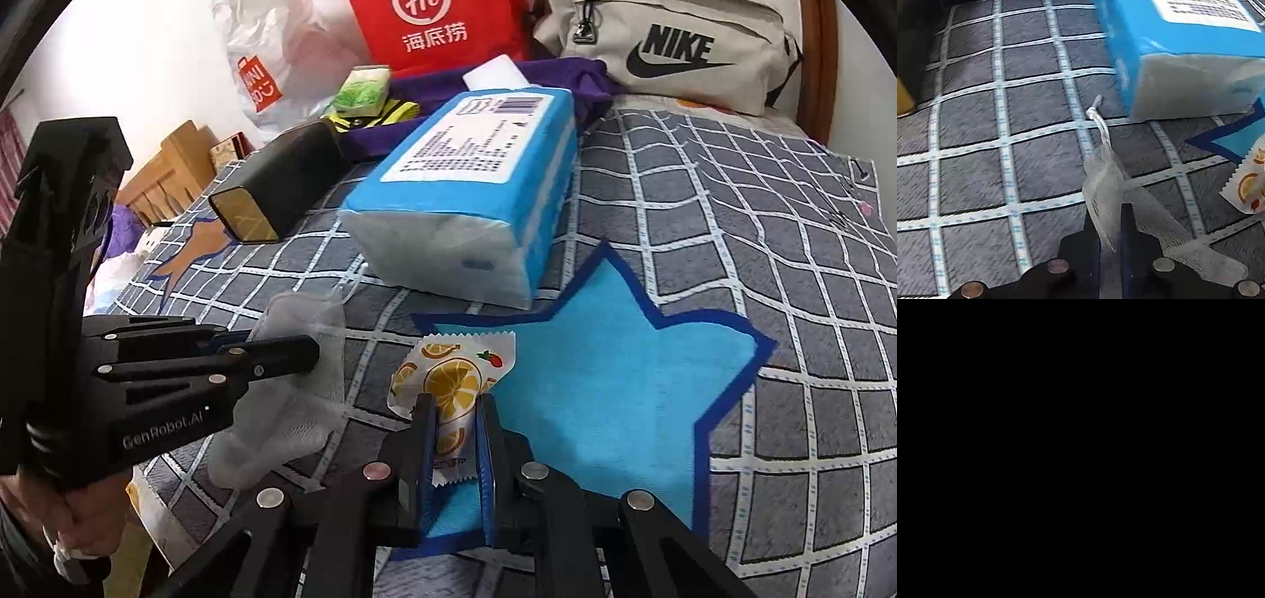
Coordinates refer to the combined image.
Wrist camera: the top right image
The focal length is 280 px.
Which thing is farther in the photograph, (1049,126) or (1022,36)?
(1022,36)

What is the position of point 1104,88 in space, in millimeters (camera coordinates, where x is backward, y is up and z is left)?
(-165, 37, -14)

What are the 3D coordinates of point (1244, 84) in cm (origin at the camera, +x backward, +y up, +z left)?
(-13.0, 3.6, -9.1)

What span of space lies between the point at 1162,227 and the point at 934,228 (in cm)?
11.2

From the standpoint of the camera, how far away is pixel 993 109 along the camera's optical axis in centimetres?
15.5

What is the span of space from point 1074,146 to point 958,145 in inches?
2.57

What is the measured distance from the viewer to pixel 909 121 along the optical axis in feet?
0.488

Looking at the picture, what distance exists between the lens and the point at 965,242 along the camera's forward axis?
118 millimetres

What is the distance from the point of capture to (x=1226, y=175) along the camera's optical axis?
136 mm

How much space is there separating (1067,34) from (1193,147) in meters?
0.119

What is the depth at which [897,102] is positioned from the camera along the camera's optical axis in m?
0.143

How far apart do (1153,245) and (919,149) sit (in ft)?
0.438

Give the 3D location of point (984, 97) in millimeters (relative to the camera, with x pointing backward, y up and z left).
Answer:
(-159, 31, 60)

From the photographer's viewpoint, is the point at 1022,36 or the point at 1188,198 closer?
the point at 1188,198

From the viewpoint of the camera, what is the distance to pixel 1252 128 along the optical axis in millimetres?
152

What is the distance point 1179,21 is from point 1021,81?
9.9 centimetres

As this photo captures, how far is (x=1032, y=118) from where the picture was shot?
0.500 feet

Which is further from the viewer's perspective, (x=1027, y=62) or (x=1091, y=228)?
(x=1027, y=62)

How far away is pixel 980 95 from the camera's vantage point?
16.0cm

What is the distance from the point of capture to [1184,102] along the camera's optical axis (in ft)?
0.458

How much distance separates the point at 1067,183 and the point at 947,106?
8.9 centimetres

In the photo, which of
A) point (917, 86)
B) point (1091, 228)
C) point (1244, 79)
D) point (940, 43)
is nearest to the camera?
point (1091, 228)

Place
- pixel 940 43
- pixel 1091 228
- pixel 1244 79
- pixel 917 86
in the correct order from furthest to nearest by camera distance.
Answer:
1. pixel 940 43
2. pixel 917 86
3. pixel 1244 79
4. pixel 1091 228
